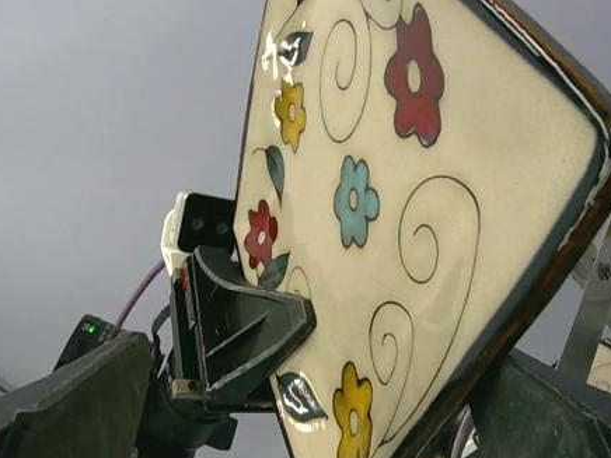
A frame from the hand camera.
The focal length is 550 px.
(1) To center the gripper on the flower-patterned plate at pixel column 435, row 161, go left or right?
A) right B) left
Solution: A) right
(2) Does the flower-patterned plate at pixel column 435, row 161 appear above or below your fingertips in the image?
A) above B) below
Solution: A) above
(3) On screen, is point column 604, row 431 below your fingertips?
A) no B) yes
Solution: B) yes
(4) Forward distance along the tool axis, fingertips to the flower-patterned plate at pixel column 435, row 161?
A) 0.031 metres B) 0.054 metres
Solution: A) 0.031 metres
